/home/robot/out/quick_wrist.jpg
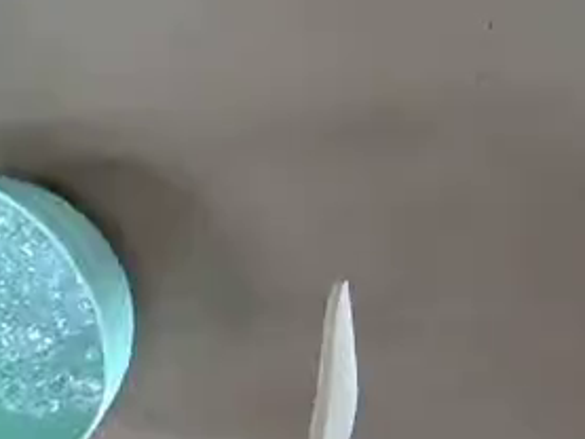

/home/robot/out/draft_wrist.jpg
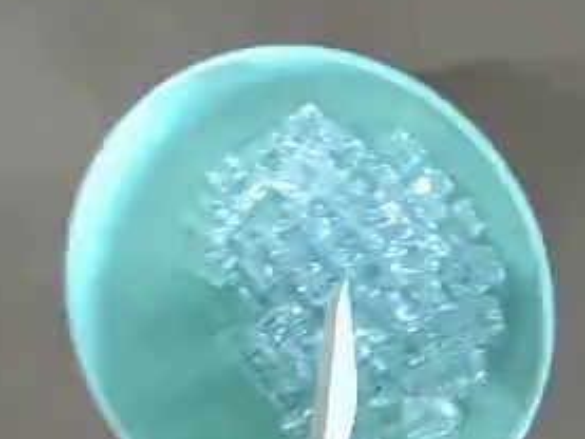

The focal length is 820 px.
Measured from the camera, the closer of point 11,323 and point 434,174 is point 434,174.
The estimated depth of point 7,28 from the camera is four hundred fifty-eight millimetres.
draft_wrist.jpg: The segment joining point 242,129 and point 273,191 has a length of thirty millimetres.
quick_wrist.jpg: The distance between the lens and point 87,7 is five hundred forty-five millimetres.
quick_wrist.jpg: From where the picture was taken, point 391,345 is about five hundred thirty-one millimetres away.
